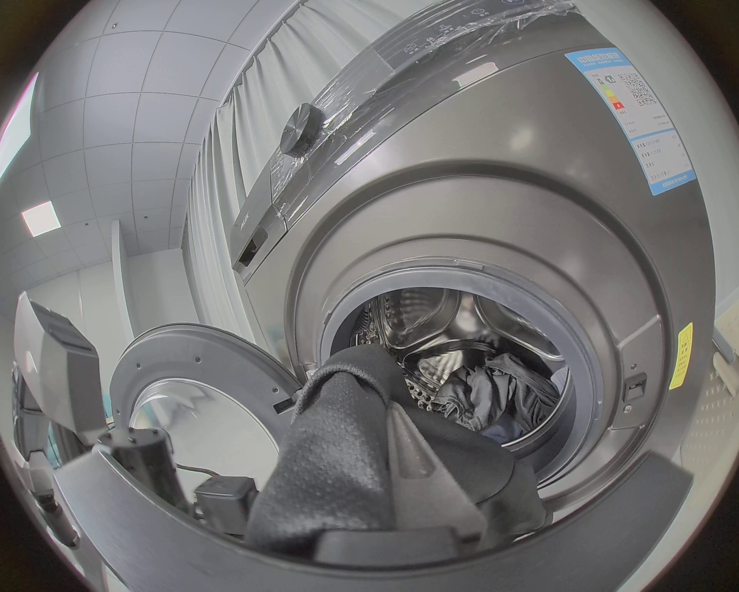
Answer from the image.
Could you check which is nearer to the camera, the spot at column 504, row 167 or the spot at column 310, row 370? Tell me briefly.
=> The closer one is the spot at column 504, row 167.
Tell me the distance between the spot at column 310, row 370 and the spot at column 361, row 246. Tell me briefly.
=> Just about 22.8 cm.
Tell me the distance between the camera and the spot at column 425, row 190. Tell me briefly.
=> I'd estimate 13.9 cm.
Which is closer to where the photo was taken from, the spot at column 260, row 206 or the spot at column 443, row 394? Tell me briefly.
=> The spot at column 260, row 206 is nearer the lens.
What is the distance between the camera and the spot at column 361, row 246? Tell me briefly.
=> 19.0 cm.
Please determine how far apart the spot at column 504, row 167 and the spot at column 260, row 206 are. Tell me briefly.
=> Estimated: 30.3 cm.
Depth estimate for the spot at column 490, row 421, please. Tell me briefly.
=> That's 25.1 cm.
